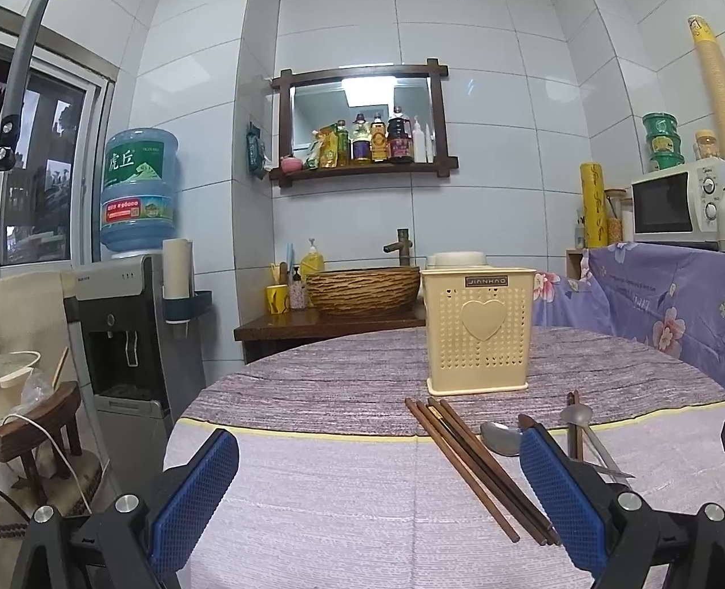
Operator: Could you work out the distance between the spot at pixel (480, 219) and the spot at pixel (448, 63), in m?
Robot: roughly 0.76 meters
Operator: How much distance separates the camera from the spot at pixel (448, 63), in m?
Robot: roughly 1.32 meters
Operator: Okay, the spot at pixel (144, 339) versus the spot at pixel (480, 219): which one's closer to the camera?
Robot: the spot at pixel (144, 339)
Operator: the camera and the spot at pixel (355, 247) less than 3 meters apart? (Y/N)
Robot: Y
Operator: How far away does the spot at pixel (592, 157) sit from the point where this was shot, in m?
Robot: roughly 1.30 meters
